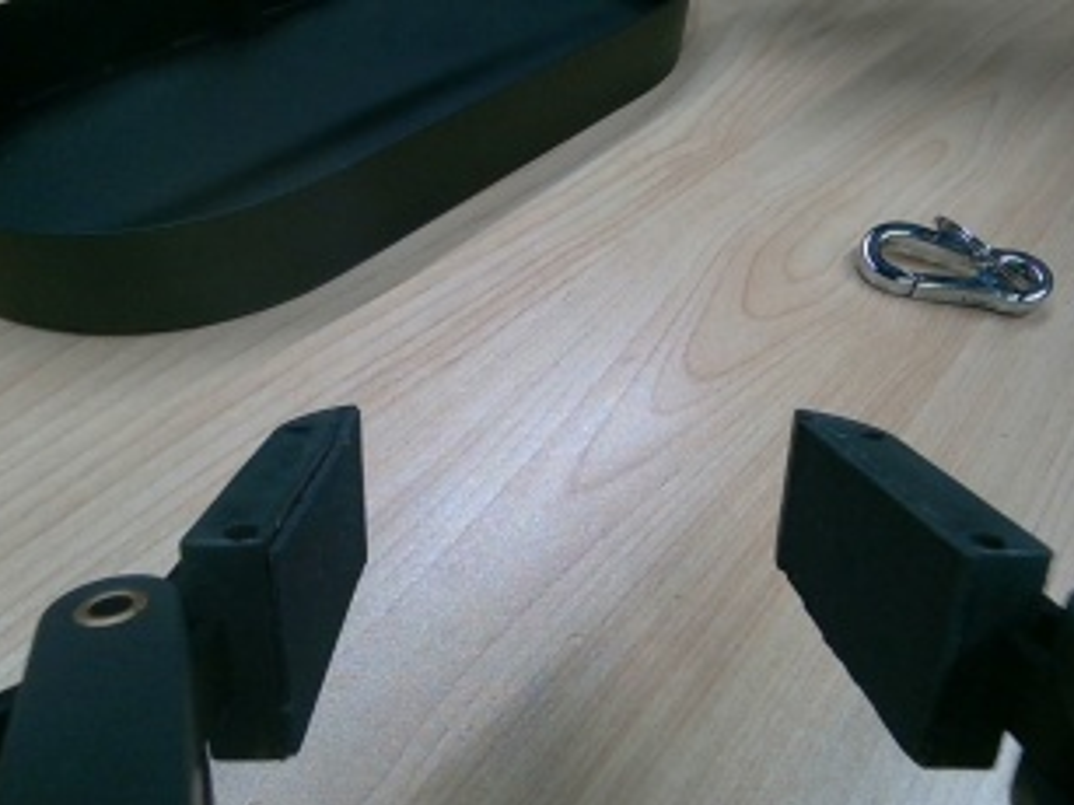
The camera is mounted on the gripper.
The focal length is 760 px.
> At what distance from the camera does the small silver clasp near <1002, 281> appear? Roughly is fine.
roughly 20 cm
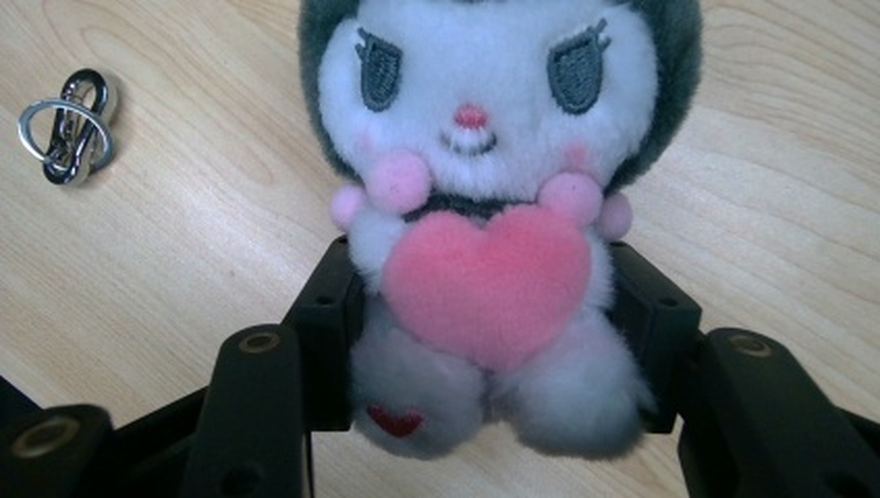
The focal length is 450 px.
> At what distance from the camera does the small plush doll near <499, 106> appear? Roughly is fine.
roughly 6 cm
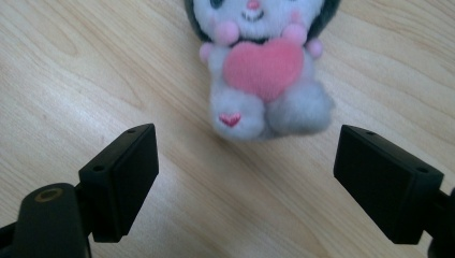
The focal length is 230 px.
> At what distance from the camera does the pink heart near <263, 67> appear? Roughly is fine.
roughly 9 cm
